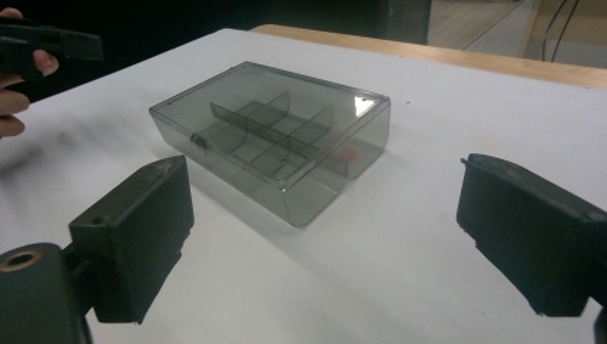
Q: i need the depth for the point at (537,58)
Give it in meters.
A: 1.284 m.
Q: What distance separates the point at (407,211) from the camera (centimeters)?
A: 22.0 cm.
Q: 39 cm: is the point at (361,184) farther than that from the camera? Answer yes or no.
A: No.
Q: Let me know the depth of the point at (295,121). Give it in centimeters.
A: 33.2 cm.
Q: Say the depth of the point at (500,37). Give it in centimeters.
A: 208.8 cm.
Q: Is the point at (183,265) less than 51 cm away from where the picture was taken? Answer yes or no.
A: Yes.
